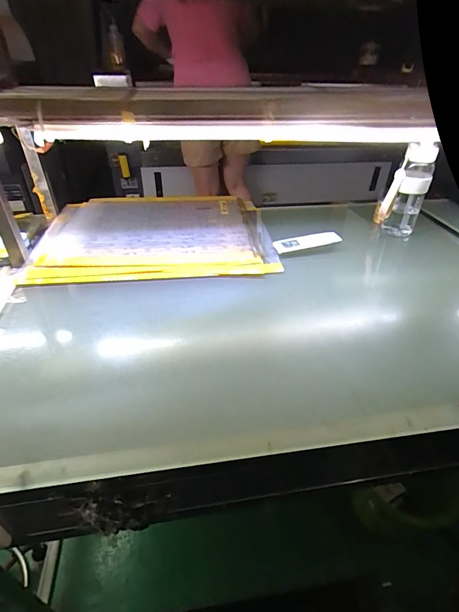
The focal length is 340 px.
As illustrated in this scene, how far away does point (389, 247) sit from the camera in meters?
0.891

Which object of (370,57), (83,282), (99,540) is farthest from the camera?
(370,57)

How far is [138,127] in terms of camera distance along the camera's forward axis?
1.902 ft

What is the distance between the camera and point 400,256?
87.7 cm

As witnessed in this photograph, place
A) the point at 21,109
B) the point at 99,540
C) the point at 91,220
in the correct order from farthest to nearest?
the point at 99,540 > the point at 91,220 > the point at 21,109

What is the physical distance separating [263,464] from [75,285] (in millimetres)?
497

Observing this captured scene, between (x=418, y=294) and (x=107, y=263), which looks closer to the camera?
(x=107, y=263)

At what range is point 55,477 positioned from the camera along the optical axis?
0.388 metres

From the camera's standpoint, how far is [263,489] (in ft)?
1.571

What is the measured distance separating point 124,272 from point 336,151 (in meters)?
1.329

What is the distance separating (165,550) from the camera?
3.221ft

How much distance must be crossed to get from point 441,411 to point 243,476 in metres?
0.281

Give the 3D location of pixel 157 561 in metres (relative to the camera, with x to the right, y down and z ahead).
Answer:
(-0.204, 0.719, 0.962)

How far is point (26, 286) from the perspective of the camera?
68.0cm

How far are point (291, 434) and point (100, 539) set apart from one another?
86.4 centimetres

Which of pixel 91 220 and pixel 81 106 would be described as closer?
pixel 81 106

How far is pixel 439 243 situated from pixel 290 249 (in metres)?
0.368

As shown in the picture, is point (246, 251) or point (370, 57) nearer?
point (246, 251)

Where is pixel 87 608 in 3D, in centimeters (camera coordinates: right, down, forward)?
(-36.7, 78.1, 88.1)

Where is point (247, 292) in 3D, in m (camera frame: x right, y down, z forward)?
(0.037, -0.028, 0.697)

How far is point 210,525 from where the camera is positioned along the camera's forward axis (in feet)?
3.299

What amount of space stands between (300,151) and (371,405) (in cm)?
141.3

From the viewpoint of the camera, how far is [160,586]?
0.933m
